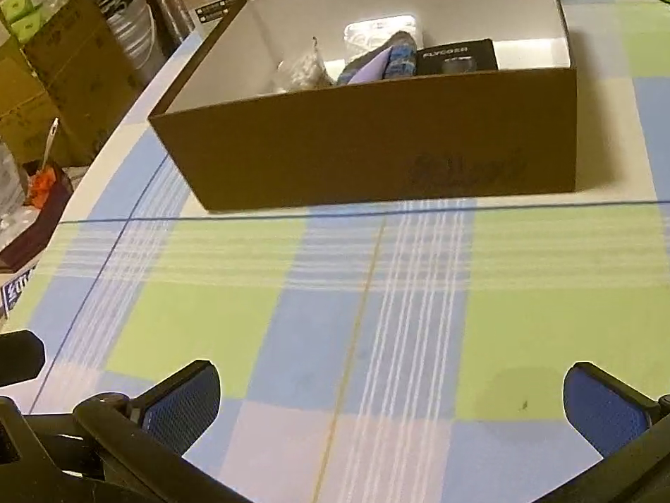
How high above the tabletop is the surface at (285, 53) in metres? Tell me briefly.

Relative to the tabletop, the height of the surface at (285, 53) is 0.026 m.

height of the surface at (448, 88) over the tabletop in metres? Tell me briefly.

Measured up from the tabletop, the surface at (448, 88) is at 0.108 m.

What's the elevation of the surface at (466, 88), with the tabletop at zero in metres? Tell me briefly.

The surface at (466, 88) is 0.106 m above the tabletop.

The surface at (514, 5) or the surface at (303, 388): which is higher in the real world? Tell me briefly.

Of the surface at (514, 5) and the surface at (303, 388), the surface at (514, 5) is higher.

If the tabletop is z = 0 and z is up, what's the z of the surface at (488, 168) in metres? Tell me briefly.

Measured up from the tabletop, the surface at (488, 168) is at 0.031 m.

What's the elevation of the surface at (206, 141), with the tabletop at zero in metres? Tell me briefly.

The surface at (206, 141) is 0.085 m above the tabletop.

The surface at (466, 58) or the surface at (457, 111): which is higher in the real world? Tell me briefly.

Of the surface at (466, 58) and the surface at (457, 111), the surface at (457, 111) is higher.

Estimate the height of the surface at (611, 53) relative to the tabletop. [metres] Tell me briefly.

Relative to the tabletop, the height of the surface at (611, 53) is 0.000 m.

